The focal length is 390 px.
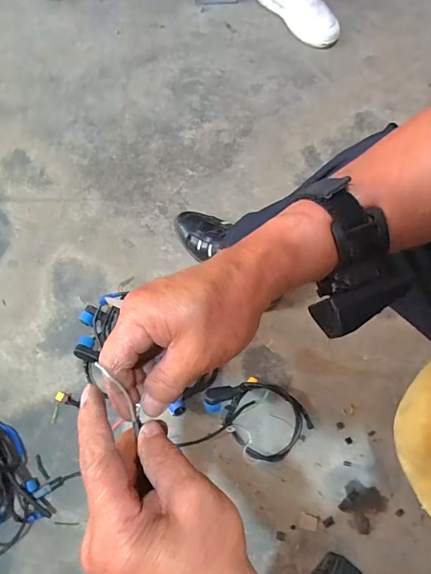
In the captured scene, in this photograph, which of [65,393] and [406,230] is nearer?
[406,230]

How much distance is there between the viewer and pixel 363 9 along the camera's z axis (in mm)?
1031

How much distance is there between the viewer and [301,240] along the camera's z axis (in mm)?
257

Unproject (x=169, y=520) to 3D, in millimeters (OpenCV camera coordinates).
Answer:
(-24, 120, 193)

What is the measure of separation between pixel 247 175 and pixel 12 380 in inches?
25.38

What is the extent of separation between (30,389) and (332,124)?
0.865 m

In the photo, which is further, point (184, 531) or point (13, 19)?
point (13, 19)

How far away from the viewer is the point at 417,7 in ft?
3.322

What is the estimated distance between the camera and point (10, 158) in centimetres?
83.8

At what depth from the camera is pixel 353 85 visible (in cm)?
95.1

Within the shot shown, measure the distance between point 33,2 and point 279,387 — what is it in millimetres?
1123

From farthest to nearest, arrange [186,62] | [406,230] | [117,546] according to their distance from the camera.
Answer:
[186,62], [406,230], [117,546]

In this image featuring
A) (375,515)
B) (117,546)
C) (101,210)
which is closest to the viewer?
(117,546)

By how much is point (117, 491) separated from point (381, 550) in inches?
27.08

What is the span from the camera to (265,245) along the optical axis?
10.09 inches

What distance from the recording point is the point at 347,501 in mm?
691

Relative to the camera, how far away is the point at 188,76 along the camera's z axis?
0.939 m

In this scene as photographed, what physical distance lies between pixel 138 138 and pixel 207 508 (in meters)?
0.834

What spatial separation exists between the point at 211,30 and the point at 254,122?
278 mm

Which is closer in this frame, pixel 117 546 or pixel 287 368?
pixel 117 546

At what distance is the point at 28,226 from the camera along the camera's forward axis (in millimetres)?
798

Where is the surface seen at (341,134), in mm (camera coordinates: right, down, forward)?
(278, -343, 925)

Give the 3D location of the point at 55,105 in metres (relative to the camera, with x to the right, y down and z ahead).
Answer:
(-0.388, -0.436, 0.916)
